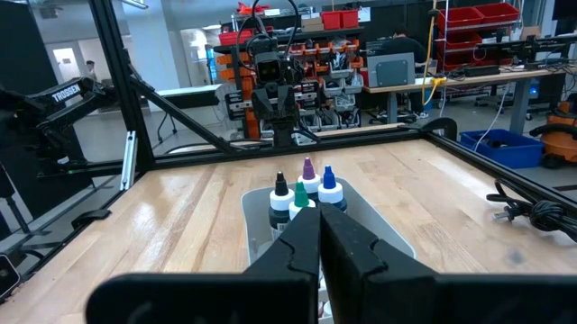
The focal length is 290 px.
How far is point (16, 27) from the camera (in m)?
2.332
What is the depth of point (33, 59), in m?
2.433
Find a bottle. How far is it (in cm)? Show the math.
Pixel: (331, 188)
Opposite edges: (318, 194), (342, 187)
Apparent size = sqrt((342 - 318)**2 + (194 - 187)**2) = 25 px
Actual size ~ 2.8 cm
Depth = focal length * actual size / apparent size = 290 * 2.8 / 25 = 32.5 cm
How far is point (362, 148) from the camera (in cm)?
73.4
